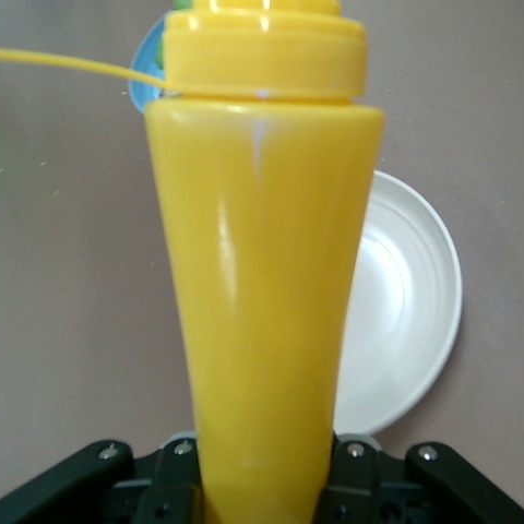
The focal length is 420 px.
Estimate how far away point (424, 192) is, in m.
0.318
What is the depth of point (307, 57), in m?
0.071
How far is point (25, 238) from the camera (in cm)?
45.9
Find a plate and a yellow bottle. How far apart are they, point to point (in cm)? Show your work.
Plate: pixel (404, 313), depth ≈ 27.6 cm
Yellow bottle: pixel (263, 147), depth ≈ 7.1 cm
Gap across the image ≈ 8.8 cm
Depth gap = 27.6 − 7.1 = 20.5 cm
Straight-line distance = √(gap across the image² + depth gap²) = √(8.8² + 20.5²) = 22.3 cm
